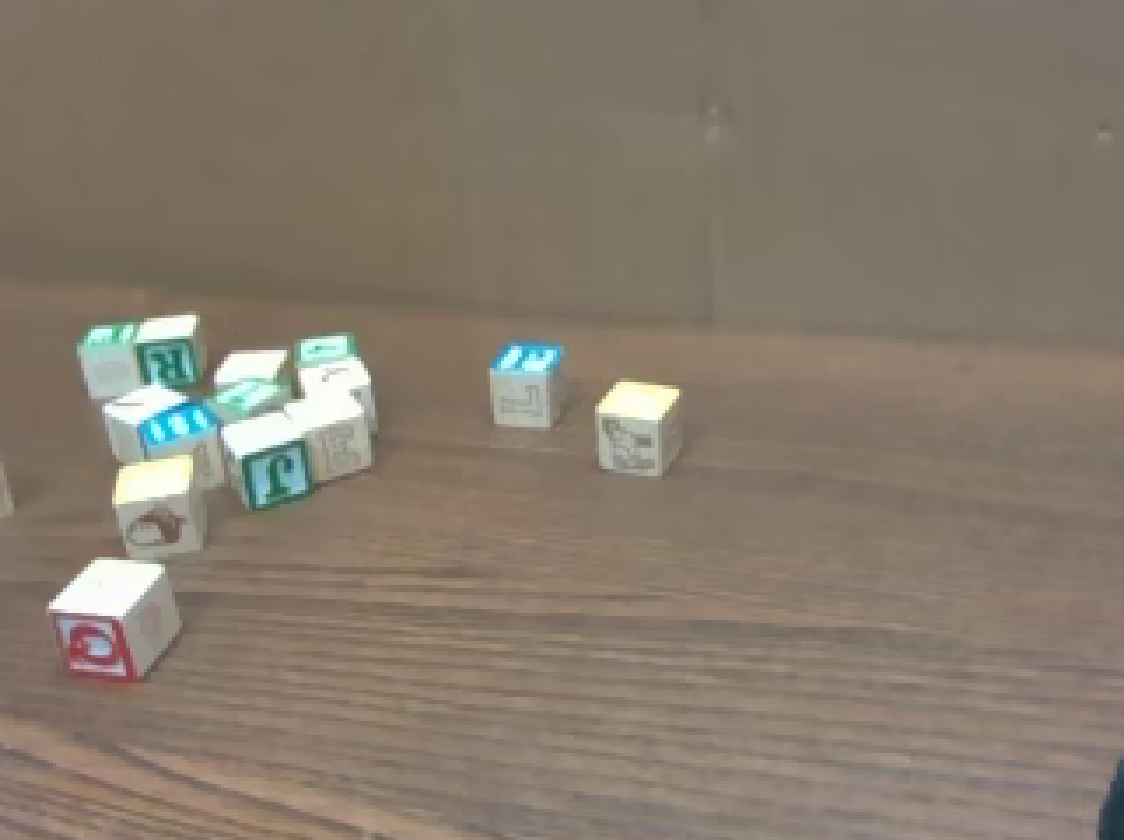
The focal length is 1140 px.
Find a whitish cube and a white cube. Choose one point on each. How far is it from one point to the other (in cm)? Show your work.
Whitish cube: pixel (267, 449), depth ≈ 49.4 cm
White cube: pixel (639, 411), depth ≈ 49.3 cm
Difference in the image plane ≈ 16.2 cm
Depth difference = 49.4 - 49.3 = 0.1 cm
Distance = √(difference in the image plane² + depth difference²) = √(16.2² + 0.1²) = 16.2 cm
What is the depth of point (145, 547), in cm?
46.9
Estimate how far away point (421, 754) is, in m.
0.36
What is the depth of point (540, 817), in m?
0.33
